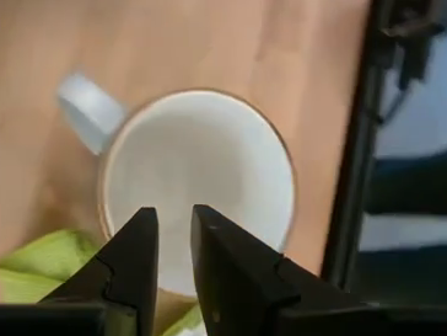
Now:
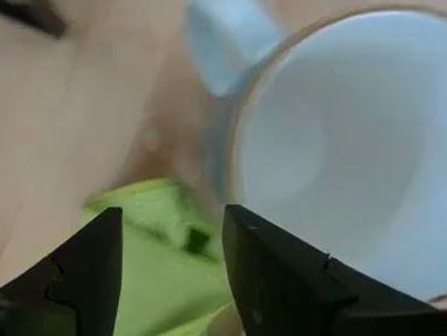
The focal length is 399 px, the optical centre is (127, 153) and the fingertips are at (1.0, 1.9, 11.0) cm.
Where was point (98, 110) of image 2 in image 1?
out of view
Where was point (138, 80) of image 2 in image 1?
[29, 151]
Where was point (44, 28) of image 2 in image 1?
out of view
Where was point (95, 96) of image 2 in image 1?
out of view
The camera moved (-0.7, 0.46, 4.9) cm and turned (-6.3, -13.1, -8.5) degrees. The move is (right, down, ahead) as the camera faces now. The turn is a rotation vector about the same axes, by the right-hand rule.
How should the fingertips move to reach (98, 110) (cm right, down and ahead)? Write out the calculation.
Match in image 1: out of view, so can't triangulate
Estimated depth ≈ 23.7 cm
Right of the camera = (x − centre x) × depth / focal length = (98 − 127) × 23.7 / 399 = -1.7 cm
Down from the camera = (y − centre y) × depth / focal length = (110 − 153) × 23.7 / 399 = -2.6 cm
From the fingertips = (right, down, depth) − fingertips = (-1.7, -2.6, 23.7) − (1.0, 1.9, 11.0) = (-2.7, -4.5, 12.7) cm
Is that point where the fingertips would close? no
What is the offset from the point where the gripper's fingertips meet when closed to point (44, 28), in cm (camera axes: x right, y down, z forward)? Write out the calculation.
Match in image 1: out of view, so can't triangulate
Estimated depth ≈ 23.2 cm
Right of the camera = (x − centre x) × depth / focal length = (44 − 127) × 23.2 / 399 = -4.8 cm
Down from the camera = (y − centre y) × depth / focal length = (28 − 153) × 23.2 / 399 = -7.3 cm
From the fingertips = (right, down, depth) − fingertips = (-4.8, -7.3, 23.2) − (1.0, 1.9, 11.0) = (-5.8, -9.2, 12.2) cm
Is that point where the fingertips would close? no
